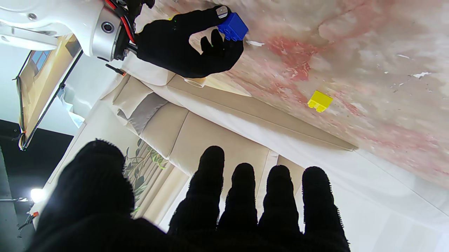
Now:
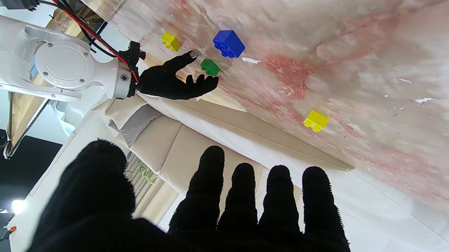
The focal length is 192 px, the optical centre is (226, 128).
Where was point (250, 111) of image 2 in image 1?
[255, 96]
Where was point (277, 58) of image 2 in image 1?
[280, 40]
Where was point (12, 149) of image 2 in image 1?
[26, 141]
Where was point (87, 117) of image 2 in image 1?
[96, 107]
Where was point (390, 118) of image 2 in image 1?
[391, 94]
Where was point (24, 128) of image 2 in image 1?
[36, 121]
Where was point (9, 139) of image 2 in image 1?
[22, 131]
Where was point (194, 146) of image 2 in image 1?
[201, 131]
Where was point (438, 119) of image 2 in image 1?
[435, 93]
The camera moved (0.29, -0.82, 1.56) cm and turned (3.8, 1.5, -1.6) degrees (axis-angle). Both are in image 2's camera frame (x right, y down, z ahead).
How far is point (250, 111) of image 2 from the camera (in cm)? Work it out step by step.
Match in image 1: (255, 96)
Lens distortion: small
Without the rotation = (255, 96) rotated by (-3.8, -1.5, 1.6) degrees = (250, 110)
Parallax in y = 110 - 111 = -1 px, too small to triangulate
Estimated depth ≈ 61.0 cm
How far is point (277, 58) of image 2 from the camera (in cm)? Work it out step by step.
Match in image 1: (280, 40)
Lens distortion: small
Without the rotation = (280, 40) rotated by (-3.8, -1.5, 1.6) degrees = (275, 57)
Parallax in x = 275 - 277 = -2 px, too small to triangulate
Estimated depth ≈ 24.8 cm
